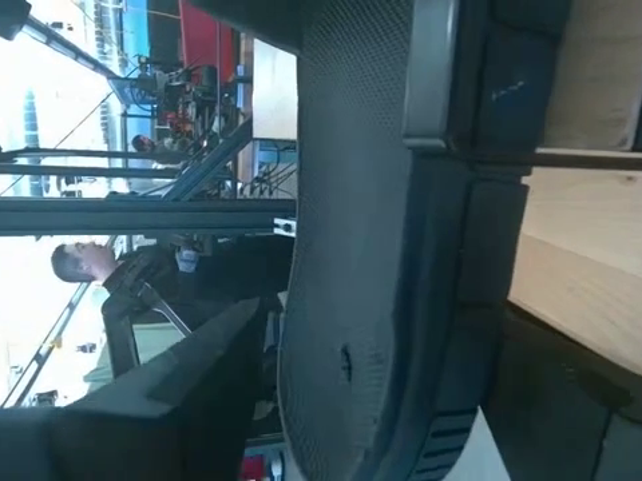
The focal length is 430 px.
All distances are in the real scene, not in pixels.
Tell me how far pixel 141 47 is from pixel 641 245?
3.575 meters

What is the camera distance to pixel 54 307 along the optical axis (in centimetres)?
373.7

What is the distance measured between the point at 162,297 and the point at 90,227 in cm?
21.3

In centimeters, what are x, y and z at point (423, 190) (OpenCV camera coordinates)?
(1.9, -0.9, 8.0)

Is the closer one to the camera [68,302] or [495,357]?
[495,357]

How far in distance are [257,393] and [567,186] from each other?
226mm

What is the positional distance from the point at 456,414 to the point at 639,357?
0.176 m

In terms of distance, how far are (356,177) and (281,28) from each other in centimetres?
5.8

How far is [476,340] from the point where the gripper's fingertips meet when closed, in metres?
0.030

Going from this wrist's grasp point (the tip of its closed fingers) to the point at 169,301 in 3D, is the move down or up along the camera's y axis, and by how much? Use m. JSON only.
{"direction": "down", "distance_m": 0.075}

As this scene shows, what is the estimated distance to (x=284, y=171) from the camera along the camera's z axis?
1856 millimetres

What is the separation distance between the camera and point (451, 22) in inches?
2.63

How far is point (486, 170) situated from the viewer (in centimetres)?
7.8

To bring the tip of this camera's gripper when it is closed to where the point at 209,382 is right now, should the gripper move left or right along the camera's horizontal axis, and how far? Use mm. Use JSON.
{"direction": "left", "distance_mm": 29}

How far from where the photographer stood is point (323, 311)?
0.115 metres

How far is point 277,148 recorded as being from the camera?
174.9 cm

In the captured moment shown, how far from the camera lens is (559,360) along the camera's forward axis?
0.068 meters

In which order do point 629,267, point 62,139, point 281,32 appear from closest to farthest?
point 281,32
point 629,267
point 62,139

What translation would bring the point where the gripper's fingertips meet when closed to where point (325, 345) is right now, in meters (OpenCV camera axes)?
(-0.011, 0.009, 0.004)

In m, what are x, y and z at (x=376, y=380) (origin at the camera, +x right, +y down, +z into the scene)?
(0.012, 0.030, 0.091)

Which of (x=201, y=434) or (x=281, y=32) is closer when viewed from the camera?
(x=201, y=434)

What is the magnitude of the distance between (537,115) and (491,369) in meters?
0.048

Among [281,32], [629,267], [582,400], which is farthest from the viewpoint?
[629,267]

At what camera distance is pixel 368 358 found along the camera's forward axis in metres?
0.094

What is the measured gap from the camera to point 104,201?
48.1 cm

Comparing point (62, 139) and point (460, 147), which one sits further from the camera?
point (62, 139)

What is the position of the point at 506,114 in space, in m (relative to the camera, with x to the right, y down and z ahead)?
(0.031, -0.021, 0.072)
